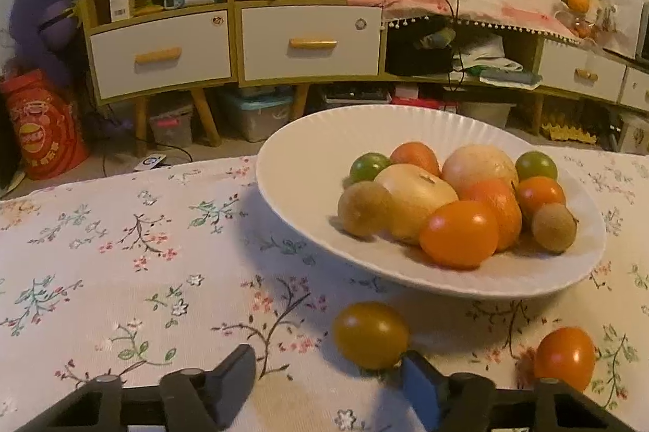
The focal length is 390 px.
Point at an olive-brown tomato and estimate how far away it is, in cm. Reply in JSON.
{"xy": [370, 335], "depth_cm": 15.3}
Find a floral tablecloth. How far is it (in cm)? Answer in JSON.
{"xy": [78, 274], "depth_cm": 19.3}
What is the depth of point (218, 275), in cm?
19.8
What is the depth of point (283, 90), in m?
1.003
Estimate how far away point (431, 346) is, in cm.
17.3
